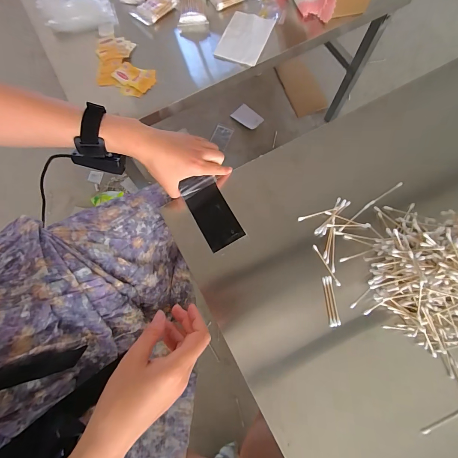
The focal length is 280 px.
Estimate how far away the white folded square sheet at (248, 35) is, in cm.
58.3
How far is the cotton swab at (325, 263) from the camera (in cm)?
43.9
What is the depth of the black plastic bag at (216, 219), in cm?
46.2
